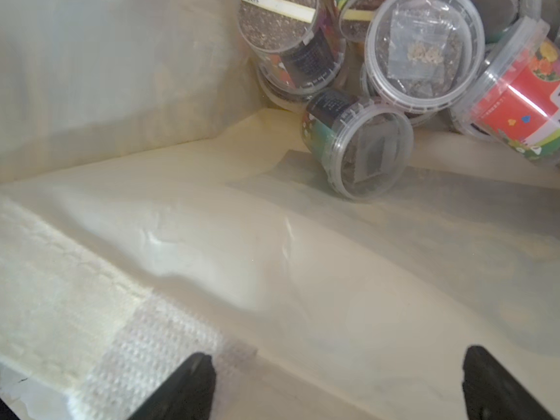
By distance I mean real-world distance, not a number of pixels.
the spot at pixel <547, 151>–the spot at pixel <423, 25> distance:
4.1 inches.
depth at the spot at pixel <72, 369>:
4.4 inches.
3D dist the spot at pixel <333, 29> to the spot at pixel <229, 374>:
7.7 inches.
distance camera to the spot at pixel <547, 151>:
6.7 inches.
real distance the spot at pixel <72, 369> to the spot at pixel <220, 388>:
1.7 inches.
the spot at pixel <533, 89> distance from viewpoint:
6.3 inches.
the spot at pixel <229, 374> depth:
4.5 inches.
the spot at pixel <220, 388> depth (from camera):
4.4 inches.
